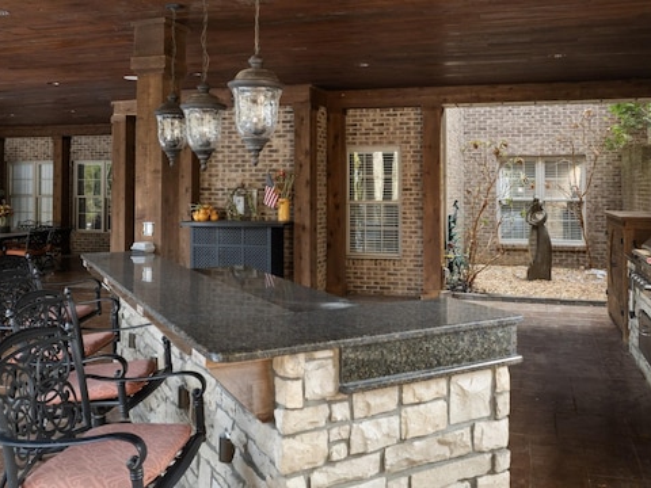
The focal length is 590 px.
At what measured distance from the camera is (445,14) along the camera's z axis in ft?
16.1

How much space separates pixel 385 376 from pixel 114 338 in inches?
101

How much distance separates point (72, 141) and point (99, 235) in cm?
246

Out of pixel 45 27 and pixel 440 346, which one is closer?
pixel 440 346

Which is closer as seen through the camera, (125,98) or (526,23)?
(526,23)

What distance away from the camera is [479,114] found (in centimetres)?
1227

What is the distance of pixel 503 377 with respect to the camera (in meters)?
2.08

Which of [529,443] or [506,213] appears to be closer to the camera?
[529,443]

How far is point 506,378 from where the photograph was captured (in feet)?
6.84

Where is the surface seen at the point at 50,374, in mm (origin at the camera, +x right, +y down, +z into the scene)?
(-941, 450, 2101)

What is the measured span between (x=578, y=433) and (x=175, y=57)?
4156 millimetres

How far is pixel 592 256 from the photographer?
38.2 ft

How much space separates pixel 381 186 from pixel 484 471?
7.06m

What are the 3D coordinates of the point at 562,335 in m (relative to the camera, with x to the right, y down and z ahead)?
(2.61, 1.01, 6.41)

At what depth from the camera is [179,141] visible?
165 inches

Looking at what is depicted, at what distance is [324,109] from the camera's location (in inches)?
342

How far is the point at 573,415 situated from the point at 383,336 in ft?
9.21

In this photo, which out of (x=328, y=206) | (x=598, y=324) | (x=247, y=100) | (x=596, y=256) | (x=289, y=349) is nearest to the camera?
(x=289, y=349)

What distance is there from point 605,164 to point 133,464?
1180 cm

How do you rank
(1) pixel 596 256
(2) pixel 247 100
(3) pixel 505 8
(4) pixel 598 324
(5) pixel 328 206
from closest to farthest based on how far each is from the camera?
(2) pixel 247 100 → (3) pixel 505 8 → (4) pixel 598 324 → (5) pixel 328 206 → (1) pixel 596 256

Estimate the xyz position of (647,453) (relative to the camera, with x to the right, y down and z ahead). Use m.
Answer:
(1.89, 1.23, 3.38)

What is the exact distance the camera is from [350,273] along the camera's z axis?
29.8 ft

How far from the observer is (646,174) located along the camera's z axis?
8.10 m
